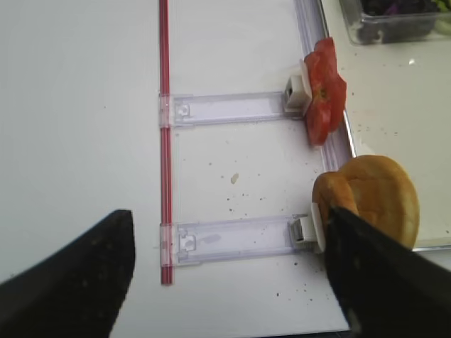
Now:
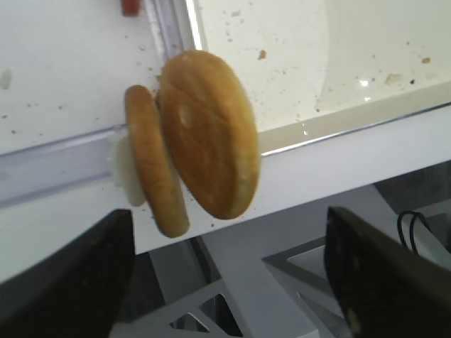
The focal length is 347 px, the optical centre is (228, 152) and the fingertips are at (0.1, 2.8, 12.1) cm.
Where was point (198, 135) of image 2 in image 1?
[367, 203]
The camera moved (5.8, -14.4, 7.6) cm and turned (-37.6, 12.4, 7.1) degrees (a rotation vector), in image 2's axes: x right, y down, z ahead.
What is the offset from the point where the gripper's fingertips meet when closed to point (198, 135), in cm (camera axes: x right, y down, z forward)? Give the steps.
Match in image 1: (367, 203)
Lens distortion: small
Without the rotation = (367, 203) rotated by (37.6, -12.4, -7.1) degrees = (287, -54)
Parallax in y = -54 − 135 = -189 px
Pixels from centre = -54 − 152 = -206 px
Depth = (focal length × move down − pixels from centre × move ahead) ÷ parallax = (347 × (-14.4) − (-206) × 7.6) ÷ (-189) = (-4996.8 − (-1565.6)) ÷ (-189) = -3431.2 ÷ (-189) = 18.2 cm
Right of the camera = (x − centre x) × depth ÷ focal length = (198 − 228) × 18.2 ÷ 347 = -1.6 cm
Down from the camera = (y − centre y) × depth ÷ focal length = (135 − 152) × 18.2 ÷ 347 = -0.9 cm
Offset = (right, down, depth) − fingertips = (-1.6, -0.9, 18.2) − (0.1, 2.8, 12.1) = (-1.7, -3.7, 6.1) cm
Is that point where the fingertips would close? no
